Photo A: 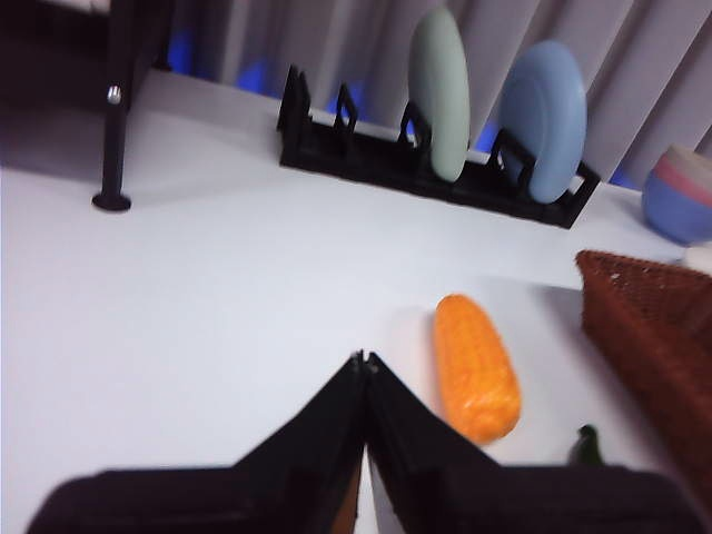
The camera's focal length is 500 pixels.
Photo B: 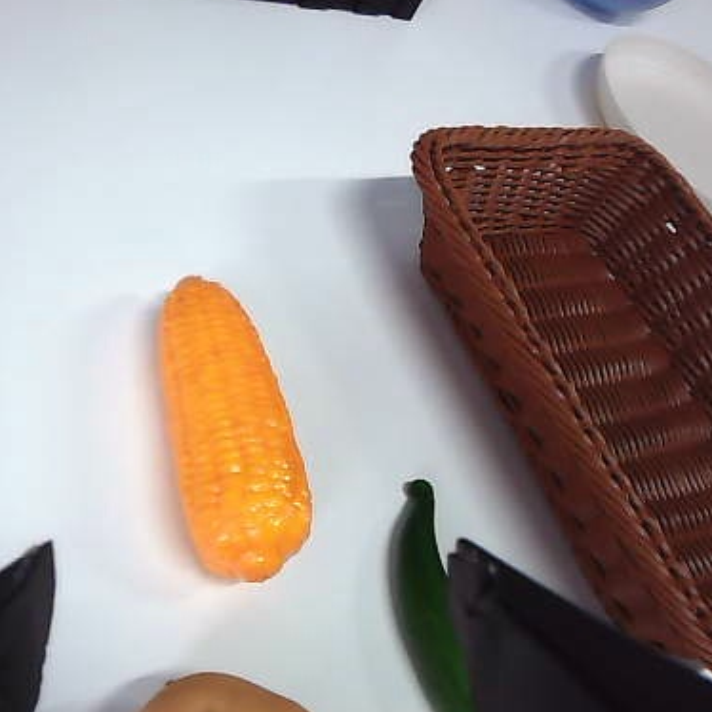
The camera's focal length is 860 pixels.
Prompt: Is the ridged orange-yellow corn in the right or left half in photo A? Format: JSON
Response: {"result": "right"}

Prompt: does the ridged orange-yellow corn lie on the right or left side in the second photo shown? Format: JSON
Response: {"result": "left"}

